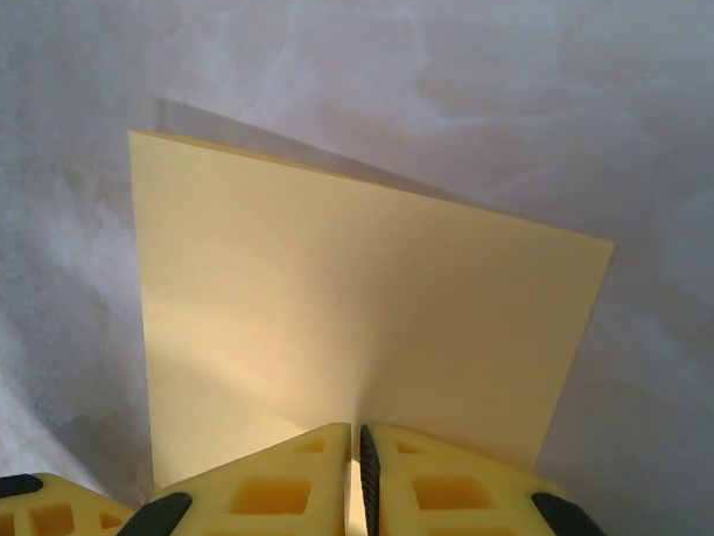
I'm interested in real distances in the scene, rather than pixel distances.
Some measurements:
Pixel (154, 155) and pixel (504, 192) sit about eight centimetres from each other.
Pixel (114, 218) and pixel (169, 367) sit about four centimetres from each other.
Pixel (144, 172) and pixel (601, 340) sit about ten centimetres from each other.
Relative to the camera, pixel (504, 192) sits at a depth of seven centimetres.
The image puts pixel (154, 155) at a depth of eleven centimetres.
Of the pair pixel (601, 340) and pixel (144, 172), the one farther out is pixel (144, 172).
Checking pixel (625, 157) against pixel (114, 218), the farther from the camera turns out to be pixel (114, 218).
